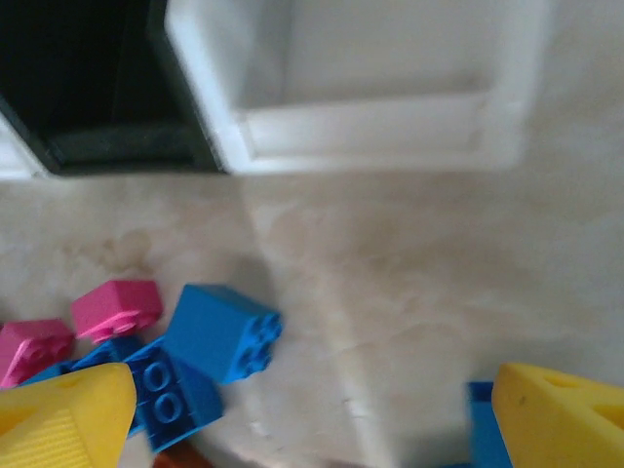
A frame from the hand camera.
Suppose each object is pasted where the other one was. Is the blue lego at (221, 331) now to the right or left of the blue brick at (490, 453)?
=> Right.
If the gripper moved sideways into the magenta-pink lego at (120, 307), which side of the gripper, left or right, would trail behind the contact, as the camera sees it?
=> Right.
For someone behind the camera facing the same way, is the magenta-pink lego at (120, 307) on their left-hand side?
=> Yes.
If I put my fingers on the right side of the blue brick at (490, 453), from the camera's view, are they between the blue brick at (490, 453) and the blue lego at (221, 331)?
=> No.
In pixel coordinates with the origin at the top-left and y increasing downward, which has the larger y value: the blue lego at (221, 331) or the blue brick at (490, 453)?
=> The blue brick.
